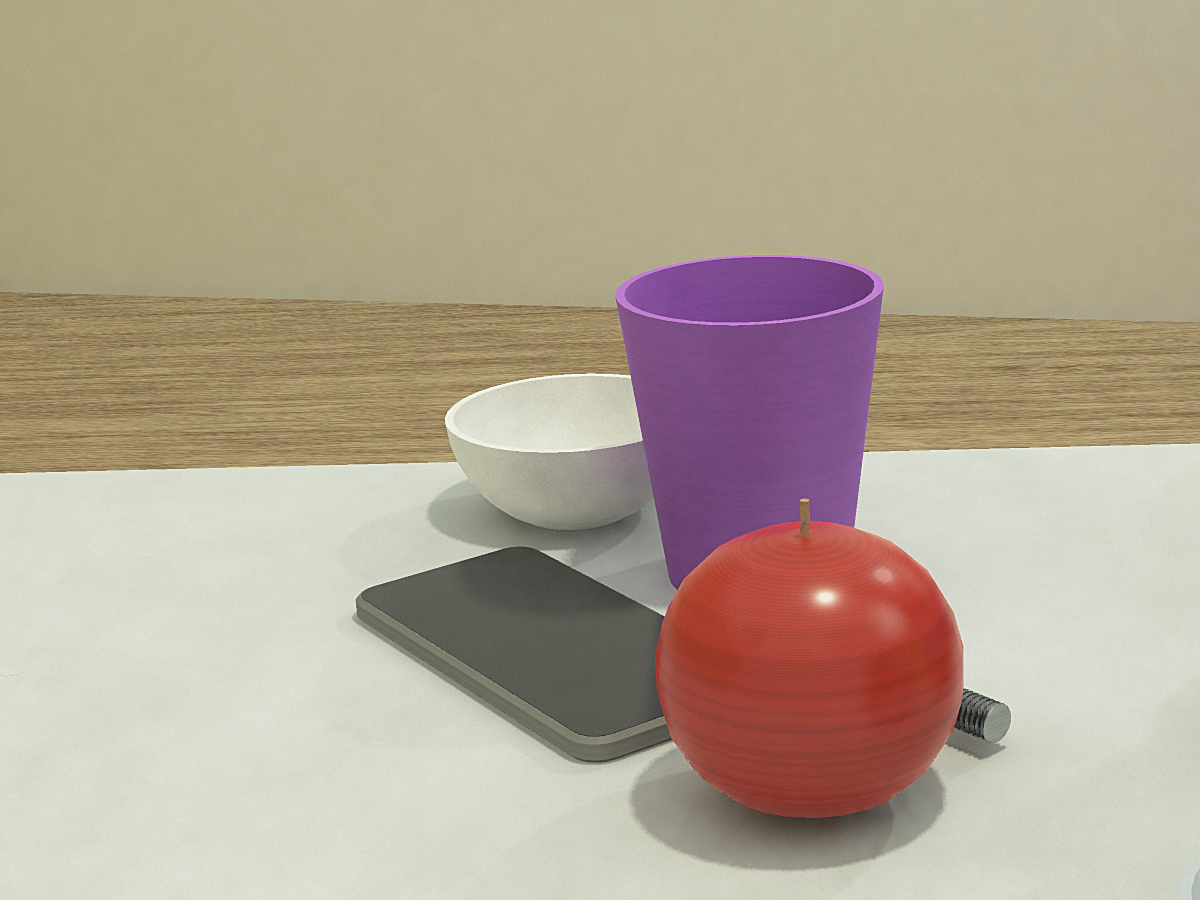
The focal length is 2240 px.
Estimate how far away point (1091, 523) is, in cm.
79.6
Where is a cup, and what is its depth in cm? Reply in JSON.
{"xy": [750, 392], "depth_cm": 70.6}
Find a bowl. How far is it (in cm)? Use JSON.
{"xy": [555, 424], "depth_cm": 86.6}
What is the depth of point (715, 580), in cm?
58.5
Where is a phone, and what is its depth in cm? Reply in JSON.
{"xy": [534, 646], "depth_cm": 70.1}
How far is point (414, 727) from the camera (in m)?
0.670
